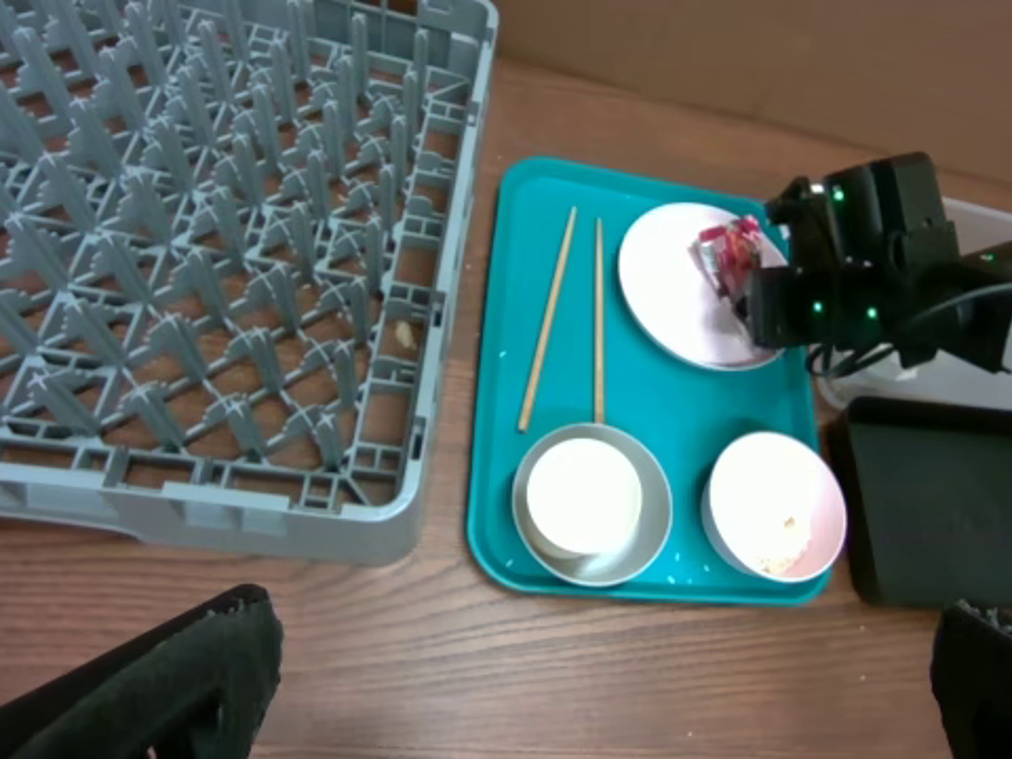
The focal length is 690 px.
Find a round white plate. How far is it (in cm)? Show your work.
Location: (679, 308)
Opposite edges: (664, 208), (716, 368)
Span in pixels = √((716 - 664)² + (368 - 208)²) = 168 px
Physical span ≈ 16.9 cm
Distance = focal length × physical span / span in pixels = 690 × 16.9 / 168 = 69.4 cm
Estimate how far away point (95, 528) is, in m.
0.42
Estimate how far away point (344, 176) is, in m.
0.60
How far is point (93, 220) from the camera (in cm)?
50.6
